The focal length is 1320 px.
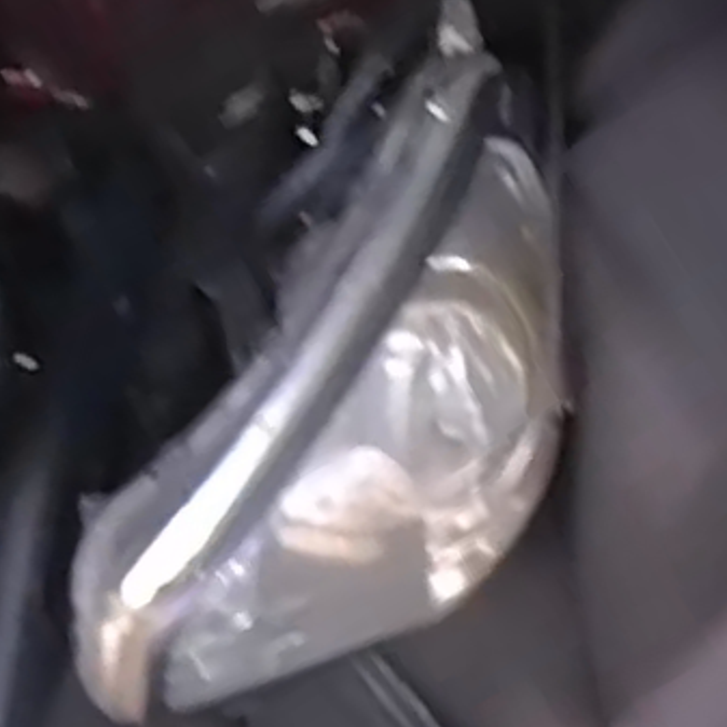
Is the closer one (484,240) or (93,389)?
(484,240)

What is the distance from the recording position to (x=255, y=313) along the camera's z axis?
3.660ft

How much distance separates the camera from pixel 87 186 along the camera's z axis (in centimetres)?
126.5

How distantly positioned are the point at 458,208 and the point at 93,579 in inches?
15.09

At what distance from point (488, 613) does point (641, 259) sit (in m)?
0.285

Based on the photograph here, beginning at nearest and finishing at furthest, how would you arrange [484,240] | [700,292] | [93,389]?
1. [700,292]
2. [484,240]
3. [93,389]

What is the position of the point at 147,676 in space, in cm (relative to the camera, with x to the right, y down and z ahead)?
(-14.4, 20.7, 89.6)

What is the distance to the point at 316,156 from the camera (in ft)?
3.739

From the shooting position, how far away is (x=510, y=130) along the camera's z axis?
1.032m

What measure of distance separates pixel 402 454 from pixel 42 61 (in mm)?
978

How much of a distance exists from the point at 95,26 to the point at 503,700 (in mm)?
1030

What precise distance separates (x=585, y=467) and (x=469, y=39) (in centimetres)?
37.2

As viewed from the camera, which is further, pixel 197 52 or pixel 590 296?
pixel 197 52

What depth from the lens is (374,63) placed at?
1.226 metres

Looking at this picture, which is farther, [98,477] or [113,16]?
[113,16]

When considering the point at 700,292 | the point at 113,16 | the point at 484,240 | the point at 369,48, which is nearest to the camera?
the point at 700,292

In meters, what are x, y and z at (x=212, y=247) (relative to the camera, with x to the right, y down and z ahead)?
(-0.134, -0.103, 1.164)

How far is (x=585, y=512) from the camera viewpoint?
0.983 m

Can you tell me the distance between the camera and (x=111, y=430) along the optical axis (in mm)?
1079

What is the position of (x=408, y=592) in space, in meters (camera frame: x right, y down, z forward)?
(0.033, 0.167, 0.988)

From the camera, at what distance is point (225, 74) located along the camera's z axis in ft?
5.608

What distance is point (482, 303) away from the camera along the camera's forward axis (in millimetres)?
981

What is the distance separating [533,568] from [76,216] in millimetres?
552
